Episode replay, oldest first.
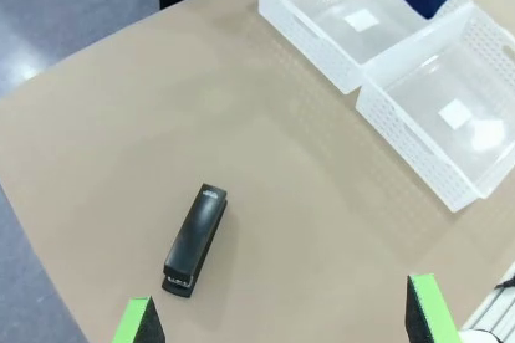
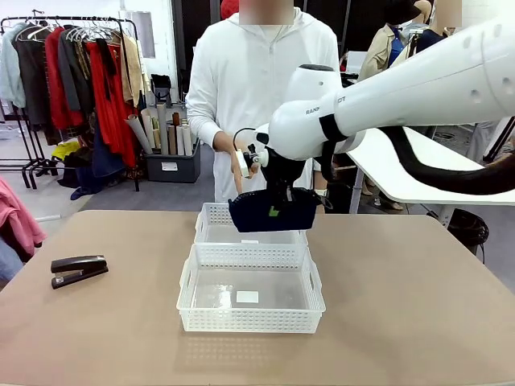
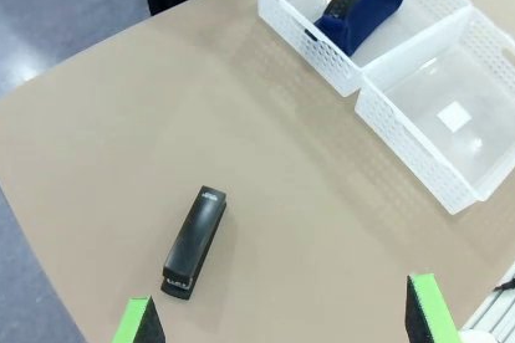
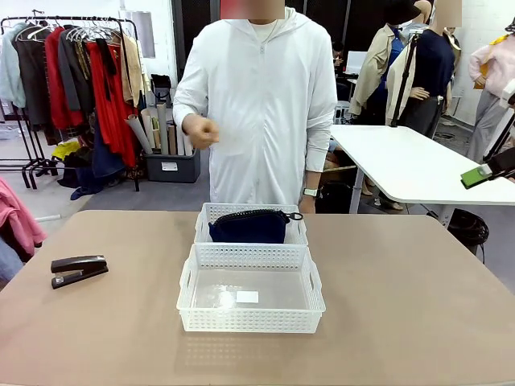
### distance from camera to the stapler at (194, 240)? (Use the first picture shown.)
Relative to the camera, the stapler at (194, 240) sits at a depth of 44.3 cm.

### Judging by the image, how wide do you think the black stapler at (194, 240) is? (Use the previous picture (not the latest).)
The estimated width of the black stapler at (194, 240) is 3.5 cm.

